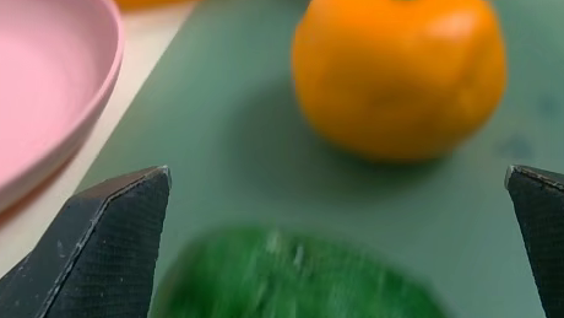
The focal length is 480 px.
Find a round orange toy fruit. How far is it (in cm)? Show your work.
Pixel: (397, 53)
Opposite edges: (292, 58), (504, 58)
Size in pixels = 504 - 292 = 212 px
Real size ≈ 6.9 cm
Distance = focal length · real size / size in pixels = 480 · 6.9 / 212 = 15.6 cm
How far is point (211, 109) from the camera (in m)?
0.207
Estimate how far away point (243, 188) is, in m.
0.176
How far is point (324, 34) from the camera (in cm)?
15.5
